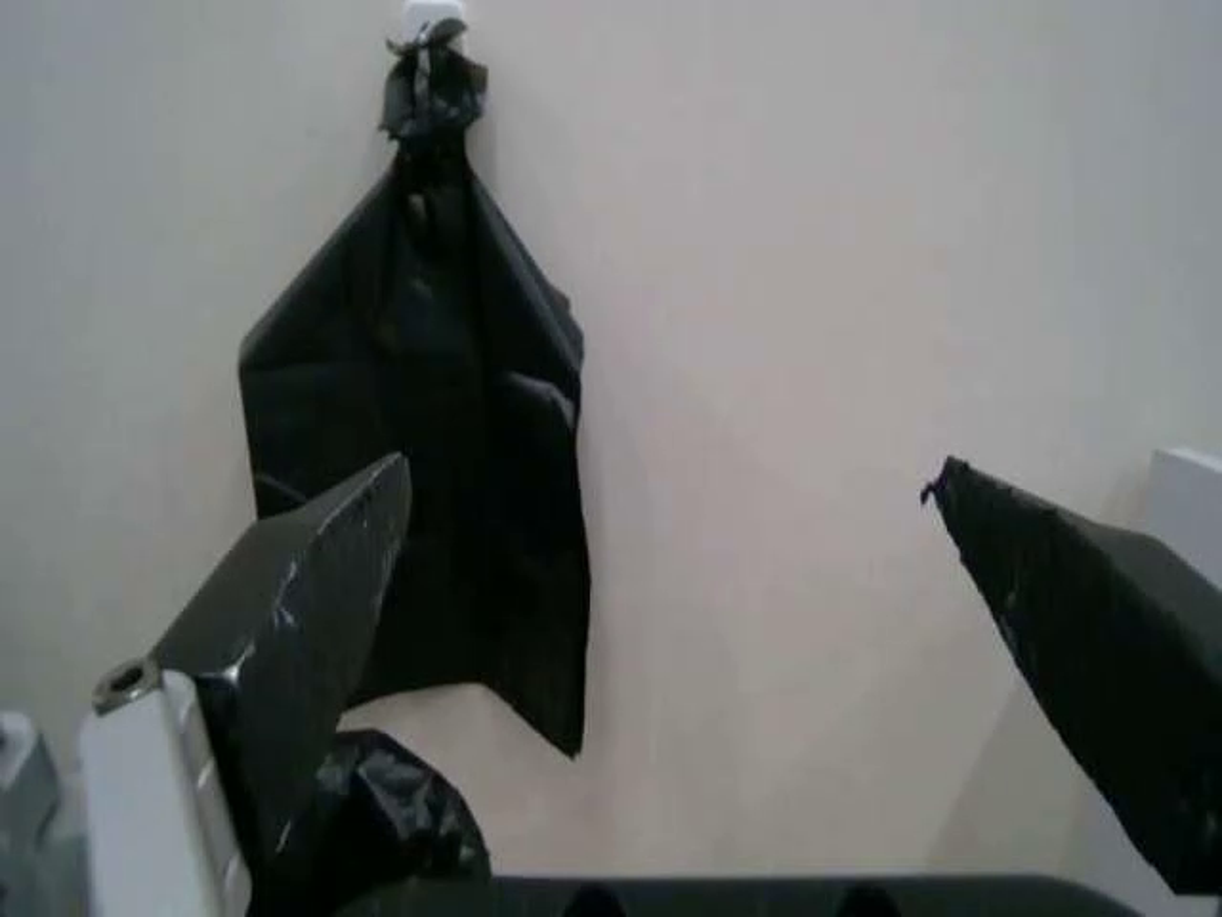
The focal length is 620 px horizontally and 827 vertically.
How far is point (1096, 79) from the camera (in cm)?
46.8
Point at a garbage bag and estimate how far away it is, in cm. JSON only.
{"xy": [422, 342], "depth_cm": 51.0}
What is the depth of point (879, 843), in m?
0.608
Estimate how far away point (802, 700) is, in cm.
58.0
